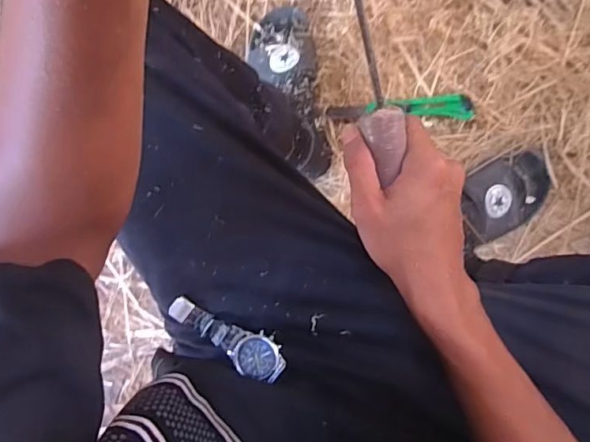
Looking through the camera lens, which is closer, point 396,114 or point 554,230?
point 396,114

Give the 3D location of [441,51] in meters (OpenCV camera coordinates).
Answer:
(0.201, -0.233, 0.695)

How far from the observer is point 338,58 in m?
0.74

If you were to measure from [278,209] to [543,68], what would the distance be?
47.6 cm

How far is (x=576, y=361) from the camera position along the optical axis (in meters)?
0.43

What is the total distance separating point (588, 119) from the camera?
2.218 feet

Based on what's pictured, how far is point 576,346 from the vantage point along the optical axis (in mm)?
430

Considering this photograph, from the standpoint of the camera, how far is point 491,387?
0.33 meters

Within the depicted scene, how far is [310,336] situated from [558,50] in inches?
20.14

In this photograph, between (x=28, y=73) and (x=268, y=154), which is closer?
(x=28, y=73)

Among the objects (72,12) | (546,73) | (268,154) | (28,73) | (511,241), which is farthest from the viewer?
(511,241)

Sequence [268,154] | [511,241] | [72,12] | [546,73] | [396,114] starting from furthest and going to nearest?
[511,241]
[546,73]
[268,154]
[396,114]
[72,12]

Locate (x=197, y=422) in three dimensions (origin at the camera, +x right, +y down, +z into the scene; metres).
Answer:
(-0.068, 0.141, 0.345)

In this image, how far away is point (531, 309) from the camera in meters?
0.45

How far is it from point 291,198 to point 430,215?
11.5cm

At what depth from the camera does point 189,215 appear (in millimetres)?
388

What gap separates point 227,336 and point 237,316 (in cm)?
2.1

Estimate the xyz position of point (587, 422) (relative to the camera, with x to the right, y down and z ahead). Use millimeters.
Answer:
(243, 168, 426)

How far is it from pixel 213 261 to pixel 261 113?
209 millimetres

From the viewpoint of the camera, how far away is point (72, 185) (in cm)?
21.7

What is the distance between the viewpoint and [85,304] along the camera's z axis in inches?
10.21

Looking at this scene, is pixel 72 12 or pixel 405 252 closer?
pixel 72 12

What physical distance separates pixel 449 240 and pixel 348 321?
0.13 m
